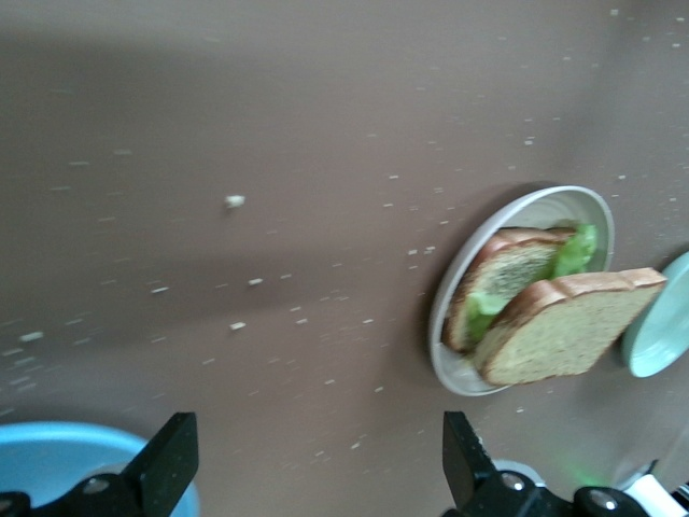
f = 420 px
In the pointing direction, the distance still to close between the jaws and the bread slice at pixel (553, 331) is 13.9 centimeters.
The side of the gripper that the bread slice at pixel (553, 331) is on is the right.
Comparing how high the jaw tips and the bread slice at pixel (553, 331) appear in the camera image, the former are lower.
